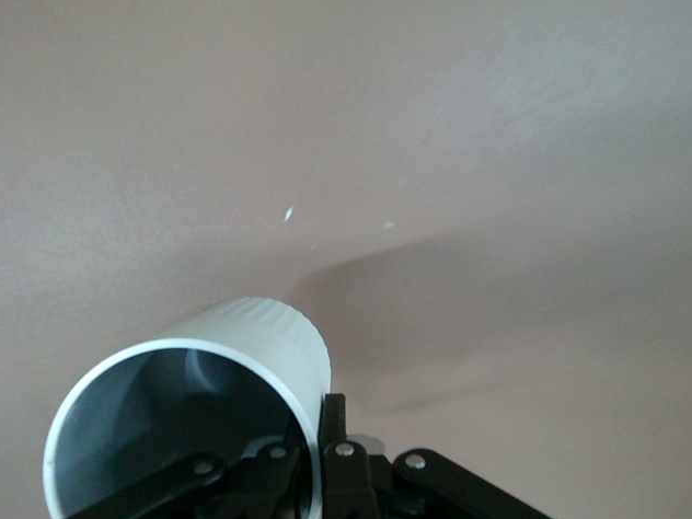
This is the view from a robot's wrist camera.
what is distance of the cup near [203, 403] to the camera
0.20 metres.
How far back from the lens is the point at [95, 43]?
0.25 metres.
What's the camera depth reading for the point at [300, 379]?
0.14 metres.
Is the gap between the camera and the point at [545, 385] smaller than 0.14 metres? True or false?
False.
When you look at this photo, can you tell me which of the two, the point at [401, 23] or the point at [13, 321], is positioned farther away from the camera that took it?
The point at [13, 321].
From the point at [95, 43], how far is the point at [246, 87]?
0.09 metres.
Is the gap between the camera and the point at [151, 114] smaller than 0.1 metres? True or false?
False.
